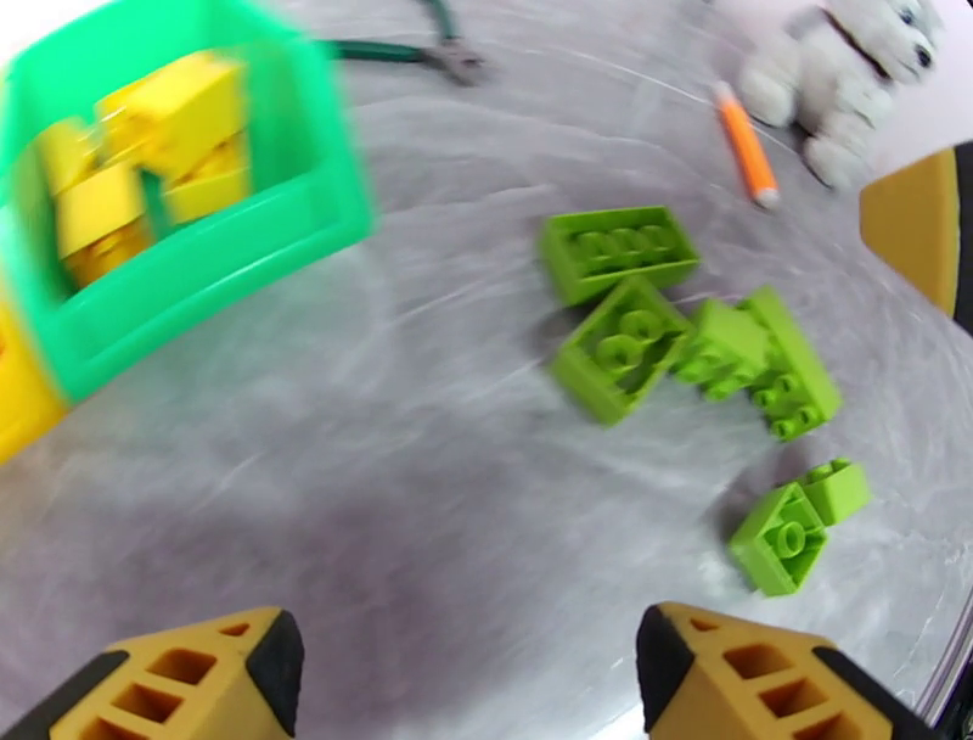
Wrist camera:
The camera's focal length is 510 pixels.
**Question:** To approach the orange stick at (761, 183) from the side facing the pliers at (450, 55), do I come in from the left or right, in the camera view?
**Answer:** Left

**Question:** Which direction, left or right, would the pliers at (450, 55) need to go to end up on the other side of the orange stick at (761, 183) as seen by the camera?
**Answer:** Right

